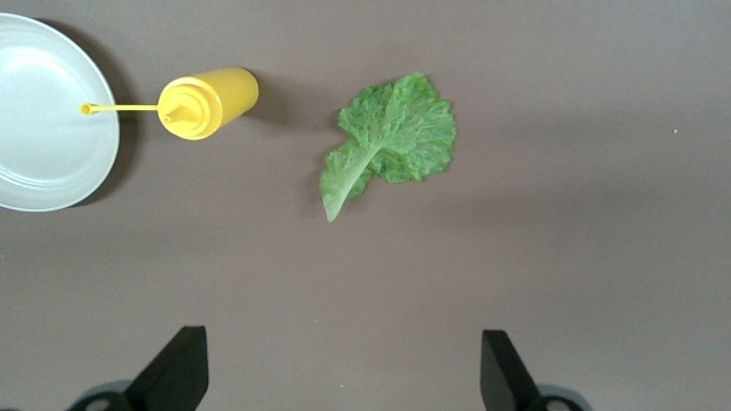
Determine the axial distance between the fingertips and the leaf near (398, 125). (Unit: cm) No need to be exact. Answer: The gripper's remaining advance to be level with the leaf near (398, 125) is 33 cm.
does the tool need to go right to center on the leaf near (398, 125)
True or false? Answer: True
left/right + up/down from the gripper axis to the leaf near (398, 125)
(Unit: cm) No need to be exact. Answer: In the gripper's frame, pointing the fingers straight at the leaf near (398, 125) calls for a shift of 3 cm to the right and 7 cm up.
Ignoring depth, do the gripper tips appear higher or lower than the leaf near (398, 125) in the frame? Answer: The gripper tips are lower in the frame.
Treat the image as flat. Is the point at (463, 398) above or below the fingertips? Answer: In the image, the point at (463, 398) is below the fingertips.
